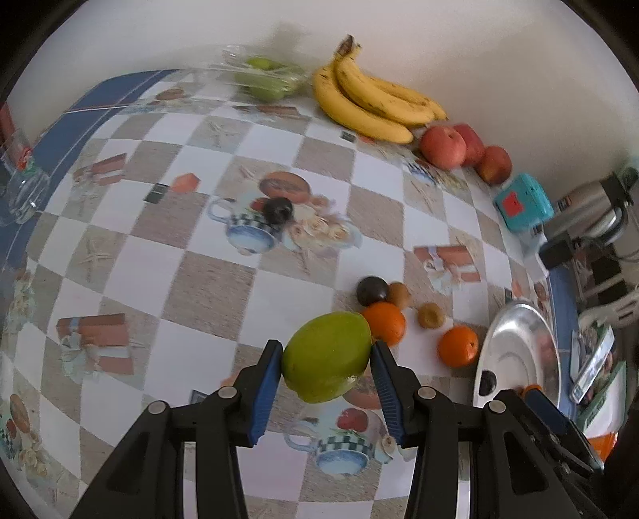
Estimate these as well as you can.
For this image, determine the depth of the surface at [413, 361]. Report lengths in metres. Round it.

0.21

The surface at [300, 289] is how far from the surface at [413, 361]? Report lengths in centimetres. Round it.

12

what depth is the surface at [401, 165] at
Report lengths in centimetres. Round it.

29

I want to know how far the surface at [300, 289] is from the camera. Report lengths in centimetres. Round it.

20

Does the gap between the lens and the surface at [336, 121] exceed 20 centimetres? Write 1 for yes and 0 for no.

1

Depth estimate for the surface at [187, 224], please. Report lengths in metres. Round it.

0.19

